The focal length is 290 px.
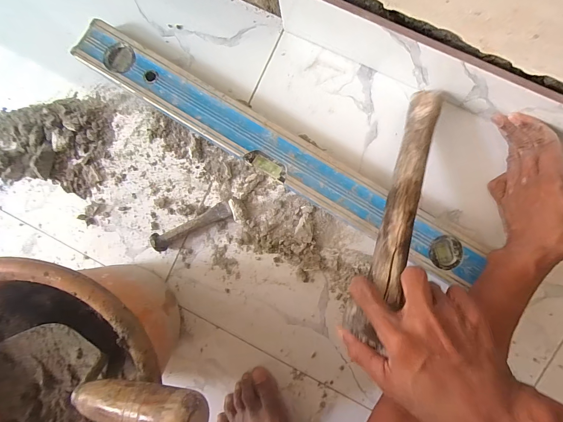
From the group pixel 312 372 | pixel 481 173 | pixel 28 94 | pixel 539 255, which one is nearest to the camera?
pixel 539 255

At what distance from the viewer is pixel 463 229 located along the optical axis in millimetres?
375

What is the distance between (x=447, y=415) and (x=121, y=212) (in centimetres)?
42.7

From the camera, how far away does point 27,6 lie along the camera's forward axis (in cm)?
118.7

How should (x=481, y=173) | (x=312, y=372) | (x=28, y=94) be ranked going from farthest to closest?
(x=28, y=94) → (x=312, y=372) → (x=481, y=173)

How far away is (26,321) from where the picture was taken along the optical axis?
334mm

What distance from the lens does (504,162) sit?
1.183 feet

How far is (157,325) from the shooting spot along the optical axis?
32.6 cm

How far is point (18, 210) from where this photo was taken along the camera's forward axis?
1.415 ft

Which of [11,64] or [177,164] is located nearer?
[177,164]

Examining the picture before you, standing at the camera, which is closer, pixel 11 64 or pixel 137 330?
pixel 137 330

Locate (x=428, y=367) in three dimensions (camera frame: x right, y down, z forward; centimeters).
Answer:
(10.5, 11.2, 21.0)

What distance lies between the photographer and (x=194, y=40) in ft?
1.300

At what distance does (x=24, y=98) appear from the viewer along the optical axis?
43.04 inches

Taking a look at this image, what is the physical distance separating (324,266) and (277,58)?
0.286 meters

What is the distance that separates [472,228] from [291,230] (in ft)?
0.755

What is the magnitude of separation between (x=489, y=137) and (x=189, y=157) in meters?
0.390

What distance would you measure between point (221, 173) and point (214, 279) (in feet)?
0.491

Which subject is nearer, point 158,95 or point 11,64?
point 158,95

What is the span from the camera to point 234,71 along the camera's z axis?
39.7cm

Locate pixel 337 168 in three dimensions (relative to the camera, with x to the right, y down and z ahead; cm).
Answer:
(6.9, -5.3, 36.5)

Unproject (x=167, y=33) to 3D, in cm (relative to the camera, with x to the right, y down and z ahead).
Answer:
(-15.7, -24.3, 40.3)

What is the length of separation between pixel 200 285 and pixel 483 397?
333 millimetres
